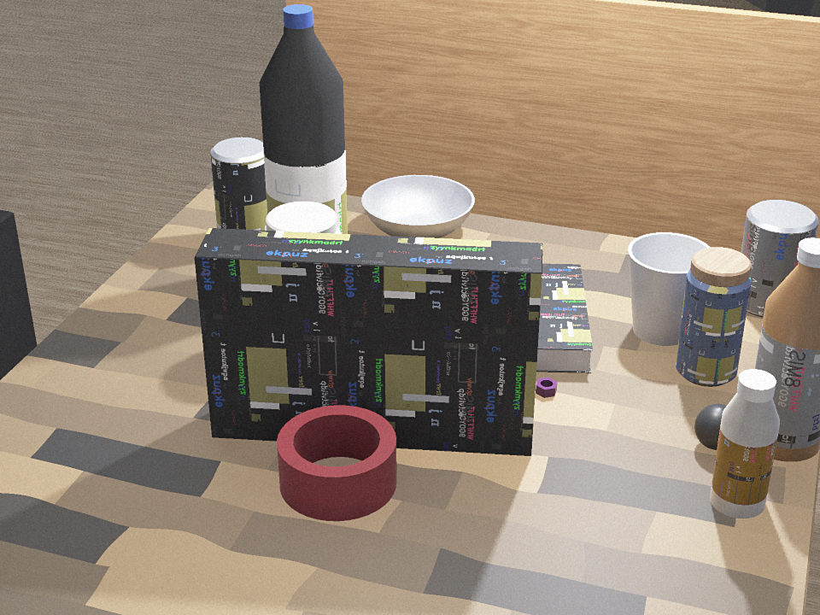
The Euclidean distance from the jar seen at <713, 316> to the bowl seen at <418, 206> measures 1.6 ft.
The Euclidean distance from the spot at <401, 2> to the can seen at <774, 245> measures 2.3 ft.
The Euclidean distance from the spot at <436, 391> to the bottle seen at <746, 448> measures 0.9 ft.
The Euclidean distance from the spot at <286, 218> to the spot at <752, 339> measures 1.6 ft.
The Euclidean distance from the spot at <360, 403> to the spot at <737, 418> measures 1.1 ft.
